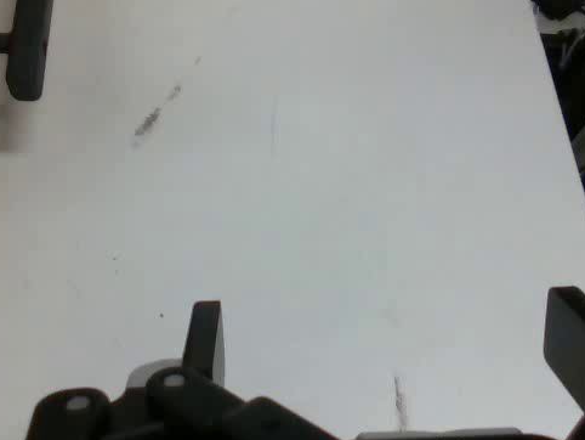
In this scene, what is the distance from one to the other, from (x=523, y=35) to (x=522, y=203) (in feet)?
0.37

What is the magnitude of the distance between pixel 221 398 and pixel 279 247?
0.781 ft

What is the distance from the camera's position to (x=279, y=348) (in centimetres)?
34.3

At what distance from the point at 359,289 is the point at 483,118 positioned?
5.10 inches

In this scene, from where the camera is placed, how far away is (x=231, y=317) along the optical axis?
1.130ft

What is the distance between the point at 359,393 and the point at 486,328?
73 mm

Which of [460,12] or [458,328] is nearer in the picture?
[458,328]

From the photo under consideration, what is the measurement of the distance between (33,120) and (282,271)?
151mm

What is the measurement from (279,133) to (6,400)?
189 millimetres

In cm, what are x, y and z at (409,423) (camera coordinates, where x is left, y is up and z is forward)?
(-5.3, -9.3, 33.9)

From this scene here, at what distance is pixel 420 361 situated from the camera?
353 millimetres

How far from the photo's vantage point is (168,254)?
1.159ft

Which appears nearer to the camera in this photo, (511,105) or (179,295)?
(179,295)

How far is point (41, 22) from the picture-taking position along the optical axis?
0.34 meters

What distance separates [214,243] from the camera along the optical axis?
36.0 cm

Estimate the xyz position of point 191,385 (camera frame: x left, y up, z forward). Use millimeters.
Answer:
(18, -30, 132)

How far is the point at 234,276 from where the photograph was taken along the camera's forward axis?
1.163 feet

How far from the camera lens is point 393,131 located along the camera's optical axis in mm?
406

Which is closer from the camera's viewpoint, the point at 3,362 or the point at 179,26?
the point at 3,362

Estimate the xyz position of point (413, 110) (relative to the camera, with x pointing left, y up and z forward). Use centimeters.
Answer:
(-6.7, 6.1, 41.4)

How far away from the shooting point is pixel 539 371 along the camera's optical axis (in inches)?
14.23
